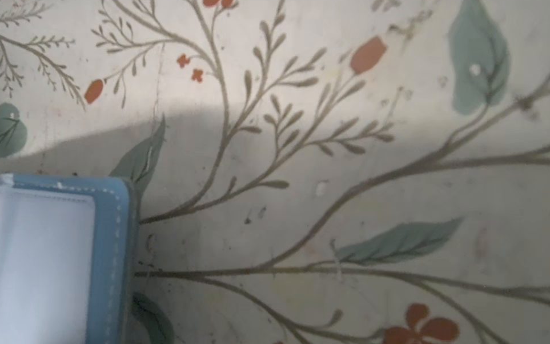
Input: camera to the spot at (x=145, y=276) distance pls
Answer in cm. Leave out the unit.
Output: 11
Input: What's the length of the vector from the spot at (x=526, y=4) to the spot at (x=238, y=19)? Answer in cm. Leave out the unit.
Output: 7
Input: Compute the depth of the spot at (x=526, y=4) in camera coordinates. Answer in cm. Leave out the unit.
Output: 11
